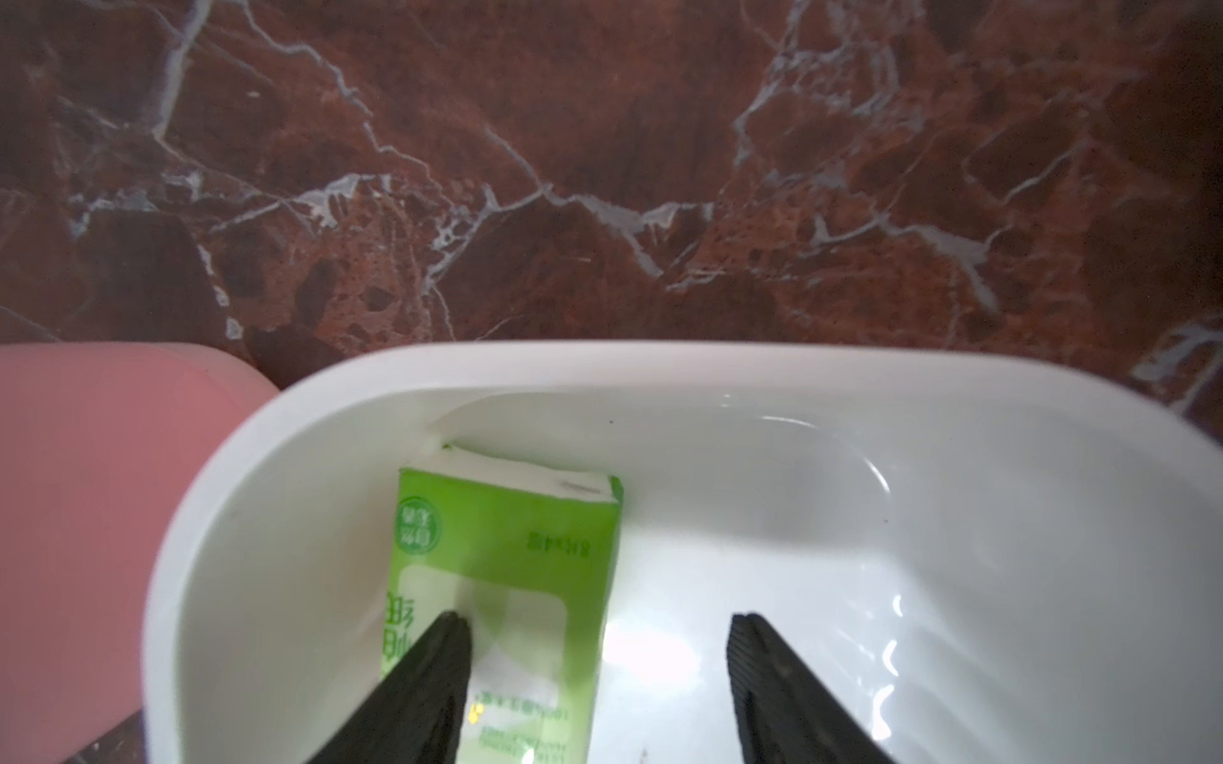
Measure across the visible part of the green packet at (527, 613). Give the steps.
True size ≈ 4.9 cm
Endpoints: (388, 597), (603, 623)
Size in pixels = √((603 - 388)² + (623 - 597)²) = 217 px
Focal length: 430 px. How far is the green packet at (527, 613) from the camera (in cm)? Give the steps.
Depth = focal length · true size / size in pixels = 430 · 4.9 / 217 = 9.7 cm
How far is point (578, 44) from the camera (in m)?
0.114
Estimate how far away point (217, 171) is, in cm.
12.4
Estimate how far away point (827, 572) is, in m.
0.116
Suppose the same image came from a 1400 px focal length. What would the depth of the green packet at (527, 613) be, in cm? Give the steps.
Depth = focal length · true size / size in pixels = 1400 · 4.9 / 217 = 31.6 cm
